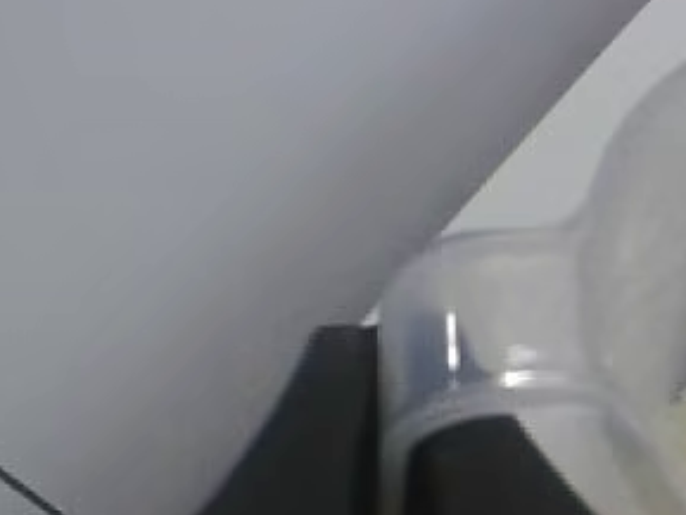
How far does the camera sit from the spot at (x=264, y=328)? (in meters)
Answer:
0.54 m.
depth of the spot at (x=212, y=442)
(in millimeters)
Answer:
542 mm.
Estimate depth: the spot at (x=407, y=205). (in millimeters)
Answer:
551 mm.
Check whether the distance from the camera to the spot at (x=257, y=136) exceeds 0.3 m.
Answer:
Yes.
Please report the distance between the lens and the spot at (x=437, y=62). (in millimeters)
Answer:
535 mm.
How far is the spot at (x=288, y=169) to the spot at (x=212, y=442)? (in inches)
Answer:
5 in.
